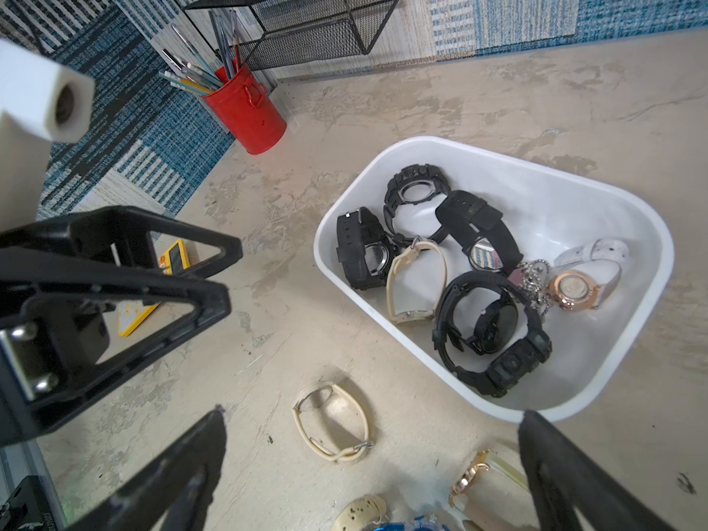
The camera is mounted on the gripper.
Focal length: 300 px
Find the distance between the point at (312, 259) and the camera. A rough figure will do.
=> 38 centimetres
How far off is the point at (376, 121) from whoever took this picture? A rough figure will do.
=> 47 centimetres
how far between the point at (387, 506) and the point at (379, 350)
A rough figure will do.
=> 11 centimetres
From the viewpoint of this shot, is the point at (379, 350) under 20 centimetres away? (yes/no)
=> no
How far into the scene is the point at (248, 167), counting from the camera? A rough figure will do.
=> 57 centimetres
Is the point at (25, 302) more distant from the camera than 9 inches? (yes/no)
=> no
